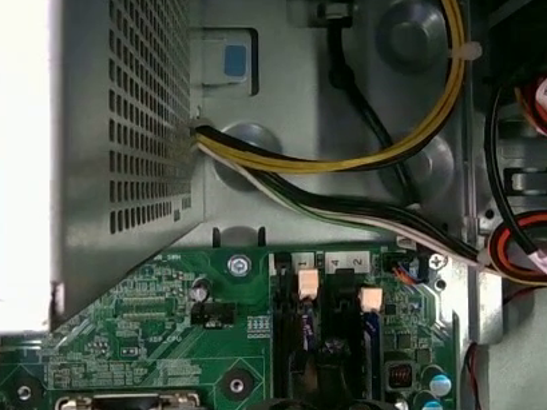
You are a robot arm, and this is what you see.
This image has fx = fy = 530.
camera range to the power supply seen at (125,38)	81 mm
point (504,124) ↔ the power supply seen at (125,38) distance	166 mm
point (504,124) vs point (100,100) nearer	Point (100,100)
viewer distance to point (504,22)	187 mm
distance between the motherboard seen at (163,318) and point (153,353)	13 mm
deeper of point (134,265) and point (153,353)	Point (153,353)
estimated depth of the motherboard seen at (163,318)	196 mm
